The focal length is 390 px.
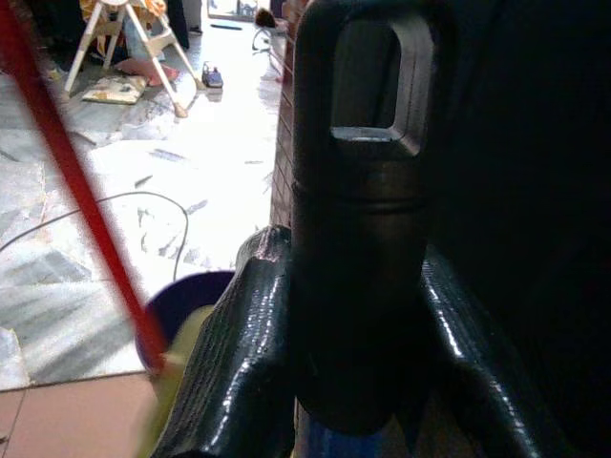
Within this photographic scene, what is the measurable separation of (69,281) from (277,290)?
125.4 cm

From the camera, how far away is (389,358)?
0.070m

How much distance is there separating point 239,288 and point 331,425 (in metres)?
0.034

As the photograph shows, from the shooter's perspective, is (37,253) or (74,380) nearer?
(74,380)

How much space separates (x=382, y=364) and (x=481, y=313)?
2.0cm

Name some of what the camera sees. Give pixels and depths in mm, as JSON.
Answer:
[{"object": "broom handle", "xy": [358, 218], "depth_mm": 59}]

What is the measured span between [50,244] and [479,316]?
1432mm

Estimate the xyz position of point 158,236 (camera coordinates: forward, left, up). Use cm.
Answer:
(131.7, 50.0, -4.5)

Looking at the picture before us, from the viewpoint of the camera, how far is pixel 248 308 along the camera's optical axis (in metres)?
0.063

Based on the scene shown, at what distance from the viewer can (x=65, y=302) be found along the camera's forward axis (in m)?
1.053

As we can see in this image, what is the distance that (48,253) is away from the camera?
1.197m

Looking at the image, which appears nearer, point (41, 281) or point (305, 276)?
point (305, 276)

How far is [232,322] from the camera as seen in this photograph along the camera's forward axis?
0.061 meters

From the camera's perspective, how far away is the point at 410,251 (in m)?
0.062

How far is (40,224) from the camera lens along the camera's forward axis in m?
1.298

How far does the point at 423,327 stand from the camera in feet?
0.216

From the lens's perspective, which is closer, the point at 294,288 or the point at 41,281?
the point at 294,288

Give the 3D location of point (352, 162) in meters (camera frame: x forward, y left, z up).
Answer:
(0.058, -0.007, 0.009)
